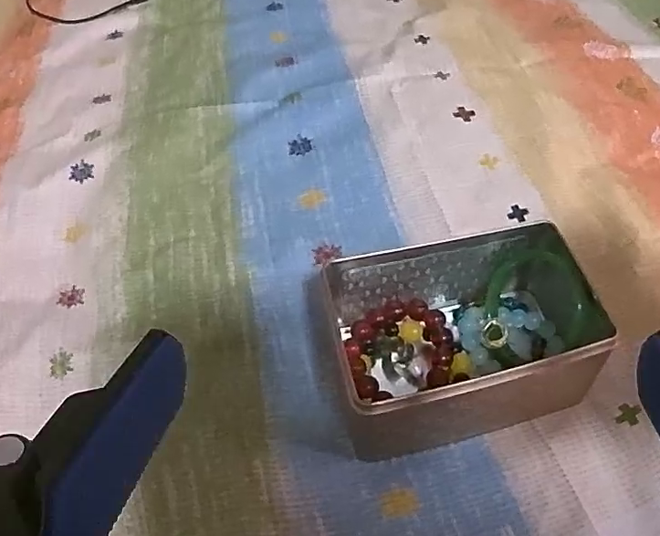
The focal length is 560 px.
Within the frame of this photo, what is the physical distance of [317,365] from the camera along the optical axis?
1.104ft

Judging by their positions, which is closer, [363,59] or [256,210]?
[256,210]

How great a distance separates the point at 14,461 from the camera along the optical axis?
0.242 ft

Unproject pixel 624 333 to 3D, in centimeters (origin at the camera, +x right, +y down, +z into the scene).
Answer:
(18.9, 4.8, 32.9)

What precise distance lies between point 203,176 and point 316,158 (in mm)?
92

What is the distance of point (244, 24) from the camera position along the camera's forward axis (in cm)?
56.6

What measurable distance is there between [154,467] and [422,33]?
1.539 feet

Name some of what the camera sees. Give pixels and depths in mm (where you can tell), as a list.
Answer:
- red bead bracelet (392, 343)
- striped cloth (237, 145): 455 mm
- pale blue beads (496, 332): 338 mm
- metal tin (465, 363): 324 mm

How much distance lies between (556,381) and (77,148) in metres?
0.421

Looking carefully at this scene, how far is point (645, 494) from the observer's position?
25.8 centimetres

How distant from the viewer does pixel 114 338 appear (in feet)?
1.140

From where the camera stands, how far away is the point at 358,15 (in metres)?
0.573

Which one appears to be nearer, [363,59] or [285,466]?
[285,466]

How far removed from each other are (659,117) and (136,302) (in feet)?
1.591

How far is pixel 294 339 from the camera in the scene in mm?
348

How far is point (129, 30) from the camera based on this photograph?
571mm

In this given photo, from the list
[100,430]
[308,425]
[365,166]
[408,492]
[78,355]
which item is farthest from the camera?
[365,166]

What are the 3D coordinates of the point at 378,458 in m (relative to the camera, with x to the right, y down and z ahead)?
(0.024, 0.105, 0.295)
